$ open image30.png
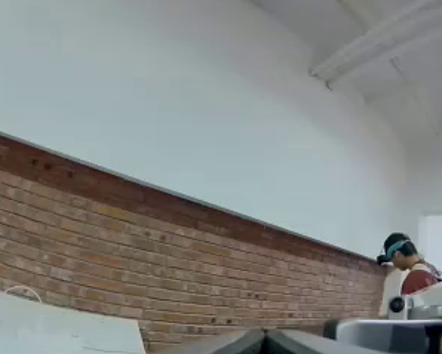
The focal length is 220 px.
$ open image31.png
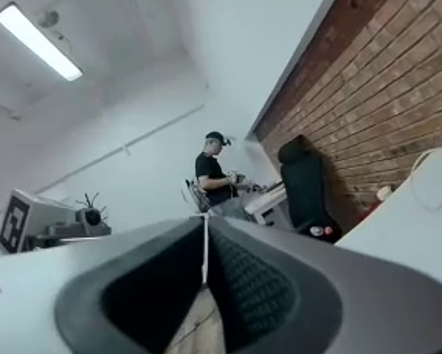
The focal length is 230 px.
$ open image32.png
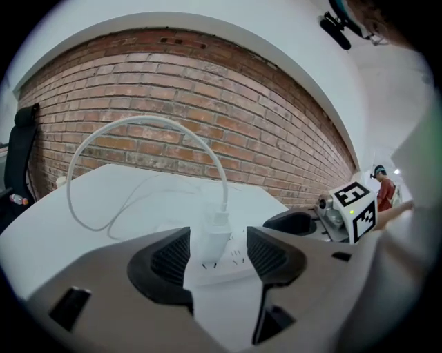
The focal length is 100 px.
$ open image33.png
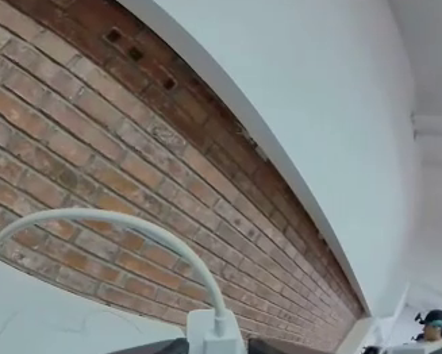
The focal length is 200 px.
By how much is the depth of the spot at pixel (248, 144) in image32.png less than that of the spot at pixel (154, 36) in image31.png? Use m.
2.22

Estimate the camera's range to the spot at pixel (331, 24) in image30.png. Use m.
1.69

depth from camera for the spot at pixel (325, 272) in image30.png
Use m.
1.60

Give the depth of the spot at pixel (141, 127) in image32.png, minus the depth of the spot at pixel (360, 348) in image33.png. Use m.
-1.33

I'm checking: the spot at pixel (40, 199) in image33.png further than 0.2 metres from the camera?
yes

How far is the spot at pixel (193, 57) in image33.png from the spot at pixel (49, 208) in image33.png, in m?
0.51

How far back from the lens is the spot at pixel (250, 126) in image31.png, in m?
2.38

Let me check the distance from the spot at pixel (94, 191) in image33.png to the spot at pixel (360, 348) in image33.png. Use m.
3.20

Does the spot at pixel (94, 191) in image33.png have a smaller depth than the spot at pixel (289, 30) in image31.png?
yes

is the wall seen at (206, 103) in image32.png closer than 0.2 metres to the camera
no

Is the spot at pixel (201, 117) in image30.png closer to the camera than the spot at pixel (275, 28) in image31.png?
no

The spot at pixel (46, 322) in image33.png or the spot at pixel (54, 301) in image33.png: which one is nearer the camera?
spot at pixel (46, 322) in image33.png

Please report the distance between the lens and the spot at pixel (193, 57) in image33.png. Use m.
0.51

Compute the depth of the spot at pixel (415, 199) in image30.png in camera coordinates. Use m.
2.07

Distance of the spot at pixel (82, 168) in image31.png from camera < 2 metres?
no

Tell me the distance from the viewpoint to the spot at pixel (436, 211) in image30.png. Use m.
1.81

